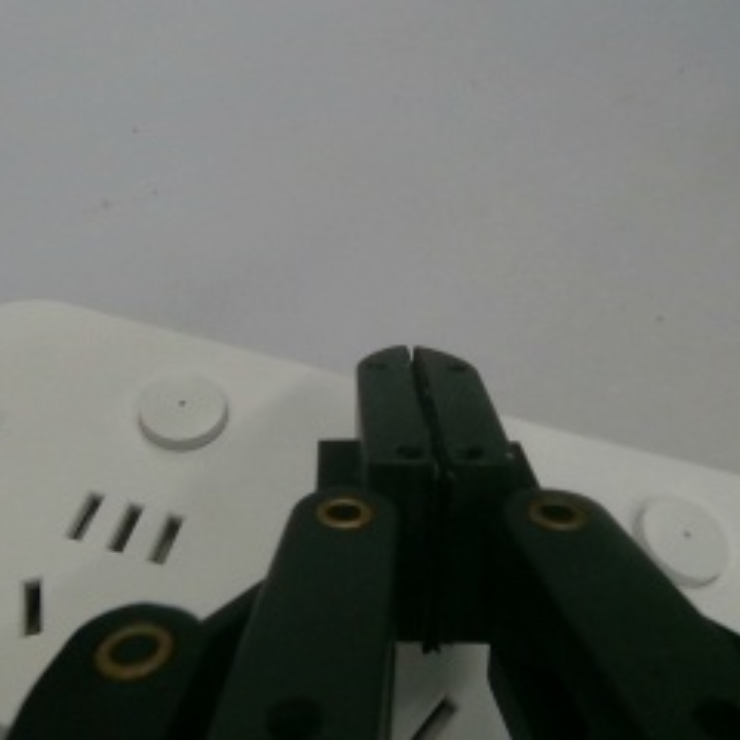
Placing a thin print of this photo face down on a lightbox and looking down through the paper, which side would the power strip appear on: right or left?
Right
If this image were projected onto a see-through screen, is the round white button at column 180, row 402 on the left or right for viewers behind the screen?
Right
